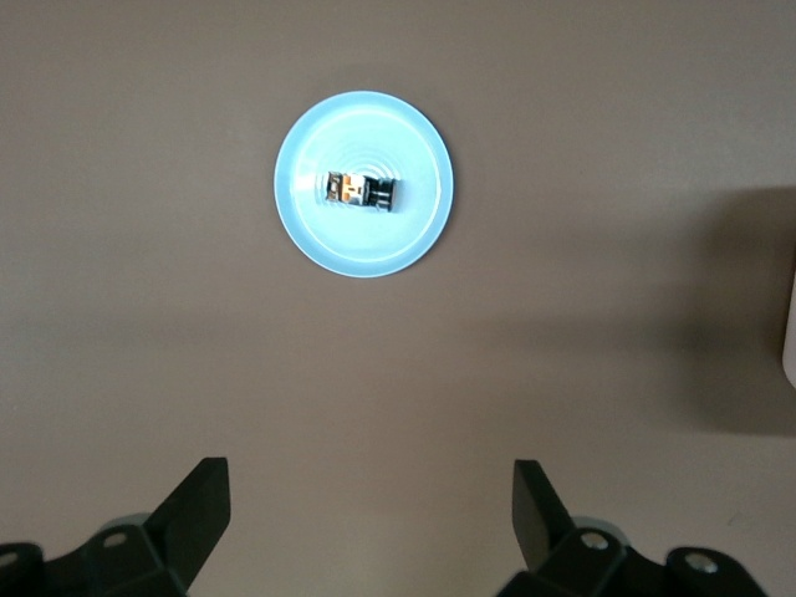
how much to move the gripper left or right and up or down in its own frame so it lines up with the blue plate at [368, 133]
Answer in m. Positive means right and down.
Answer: [-0.024, -0.206]
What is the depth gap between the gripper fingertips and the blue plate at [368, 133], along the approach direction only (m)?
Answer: 0.344
